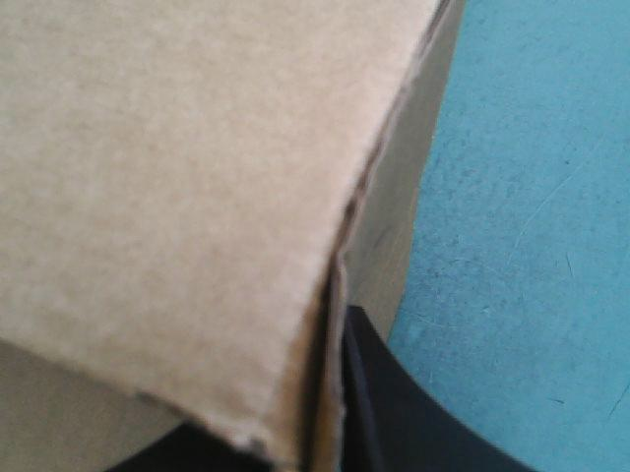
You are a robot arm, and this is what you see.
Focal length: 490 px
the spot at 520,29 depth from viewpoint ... 29.2cm
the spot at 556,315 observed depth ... 23.4cm
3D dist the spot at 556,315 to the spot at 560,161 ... 8.2cm
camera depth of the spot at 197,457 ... 6.1cm
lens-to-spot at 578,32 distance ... 28.5cm
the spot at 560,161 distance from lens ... 26.0cm
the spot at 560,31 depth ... 28.7cm
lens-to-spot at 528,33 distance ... 29.0cm
